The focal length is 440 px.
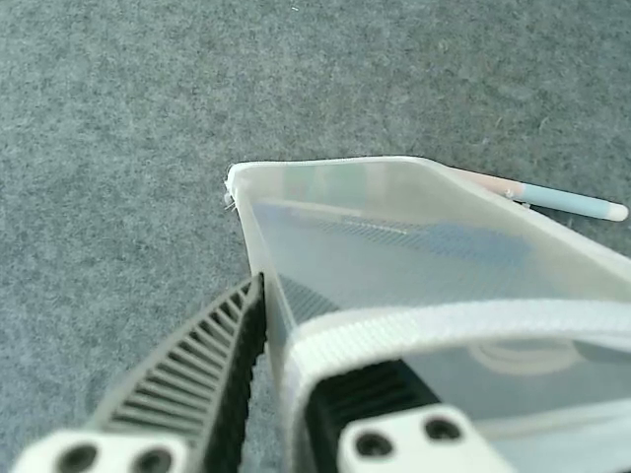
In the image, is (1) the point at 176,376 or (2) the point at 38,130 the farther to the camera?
(2) the point at 38,130

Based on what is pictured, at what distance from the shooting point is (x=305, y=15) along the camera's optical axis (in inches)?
12.36

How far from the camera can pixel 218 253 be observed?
27.7cm

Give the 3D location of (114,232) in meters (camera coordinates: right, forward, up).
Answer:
(-0.126, 0.279, 0.004)

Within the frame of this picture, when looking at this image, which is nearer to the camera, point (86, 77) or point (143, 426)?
point (143, 426)

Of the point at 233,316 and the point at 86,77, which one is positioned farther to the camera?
the point at 86,77

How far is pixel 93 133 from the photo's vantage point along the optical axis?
0.292 m

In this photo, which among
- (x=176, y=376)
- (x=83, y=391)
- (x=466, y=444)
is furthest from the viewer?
(x=83, y=391)

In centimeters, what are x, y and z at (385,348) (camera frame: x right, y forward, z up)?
(1.4, 8.7, -2.1)

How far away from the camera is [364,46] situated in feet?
1.020

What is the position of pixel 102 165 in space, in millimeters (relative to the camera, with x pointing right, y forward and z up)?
(-138, 287, 47)

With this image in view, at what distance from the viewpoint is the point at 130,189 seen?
28.5 cm

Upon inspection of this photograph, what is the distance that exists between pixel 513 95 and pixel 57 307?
12.80 inches

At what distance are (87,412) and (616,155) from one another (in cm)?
37.1

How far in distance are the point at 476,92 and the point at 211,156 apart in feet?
0.608

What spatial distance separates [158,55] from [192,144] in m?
0.069

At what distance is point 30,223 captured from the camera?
278mm

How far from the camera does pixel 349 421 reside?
7.6 cm

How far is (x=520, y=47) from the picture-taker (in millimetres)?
313

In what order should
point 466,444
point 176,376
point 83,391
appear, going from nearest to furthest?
point 466,444, point 176,376, point 83,391

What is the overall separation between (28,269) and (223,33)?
199 millimetres

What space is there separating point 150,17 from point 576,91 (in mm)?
299

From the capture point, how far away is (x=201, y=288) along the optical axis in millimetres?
272
